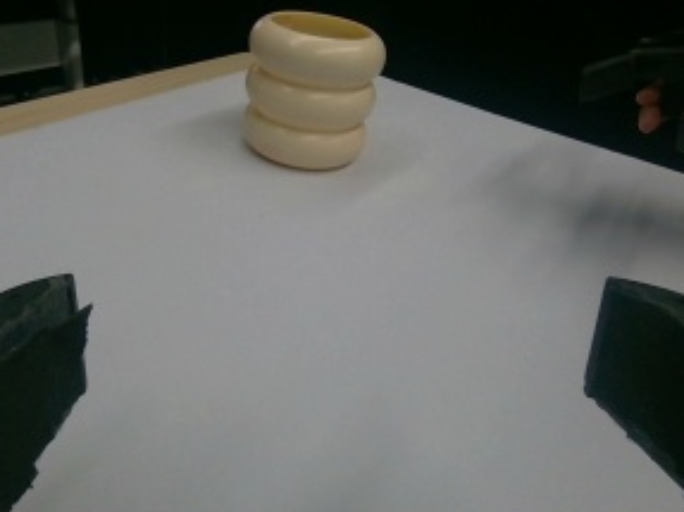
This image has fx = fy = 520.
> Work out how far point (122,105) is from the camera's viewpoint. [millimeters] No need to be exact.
445 mm
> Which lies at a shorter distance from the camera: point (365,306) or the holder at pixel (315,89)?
point (365,306)
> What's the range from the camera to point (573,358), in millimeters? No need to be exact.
287 mm
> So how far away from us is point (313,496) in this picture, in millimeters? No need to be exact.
191 mm
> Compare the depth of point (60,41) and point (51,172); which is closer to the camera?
point (51,172)
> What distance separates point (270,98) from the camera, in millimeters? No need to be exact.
374 mm
